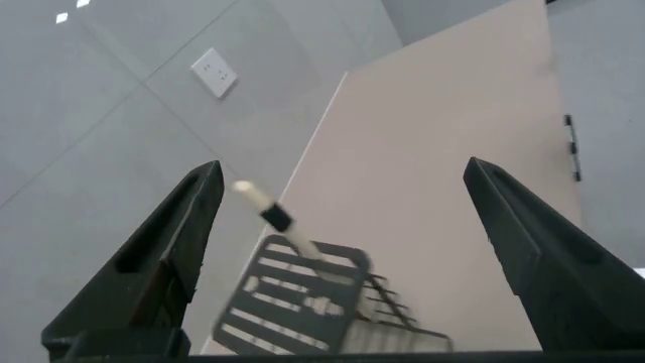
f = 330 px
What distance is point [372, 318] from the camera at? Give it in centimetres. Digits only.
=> 44.5
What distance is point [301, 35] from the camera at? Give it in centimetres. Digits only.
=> 95.5
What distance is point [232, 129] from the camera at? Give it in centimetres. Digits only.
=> 72.7
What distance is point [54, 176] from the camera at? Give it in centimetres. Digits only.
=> 47.7
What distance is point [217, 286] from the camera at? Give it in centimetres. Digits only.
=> 65.6
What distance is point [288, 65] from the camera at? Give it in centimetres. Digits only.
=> 89.5
